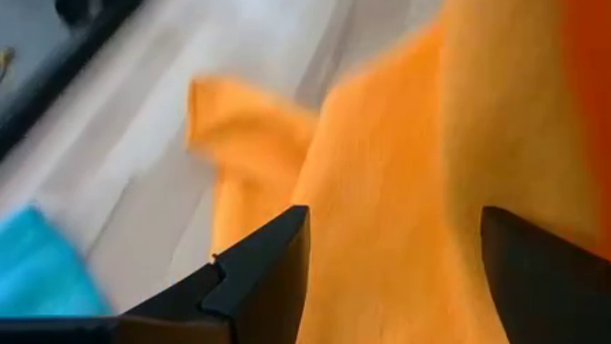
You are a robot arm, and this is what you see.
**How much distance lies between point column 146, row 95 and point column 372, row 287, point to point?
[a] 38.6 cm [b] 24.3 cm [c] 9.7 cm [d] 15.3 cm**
[b] 24.3 cm

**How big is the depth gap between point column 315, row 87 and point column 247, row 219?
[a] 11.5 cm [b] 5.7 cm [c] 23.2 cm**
[b] 5.7 cm

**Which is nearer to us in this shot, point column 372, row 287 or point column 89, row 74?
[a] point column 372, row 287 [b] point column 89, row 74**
[a] point column 372, row 287

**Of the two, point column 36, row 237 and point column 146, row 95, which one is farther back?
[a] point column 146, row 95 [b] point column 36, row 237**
[a] point column 146, row 95

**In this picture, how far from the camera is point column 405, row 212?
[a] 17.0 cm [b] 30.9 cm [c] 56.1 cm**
[a] 17.0 cm

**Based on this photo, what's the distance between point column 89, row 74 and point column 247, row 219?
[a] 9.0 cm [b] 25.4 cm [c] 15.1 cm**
[b] 25.4 cm

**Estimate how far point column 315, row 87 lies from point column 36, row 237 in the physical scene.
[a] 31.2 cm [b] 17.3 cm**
[b] 17.3 cm

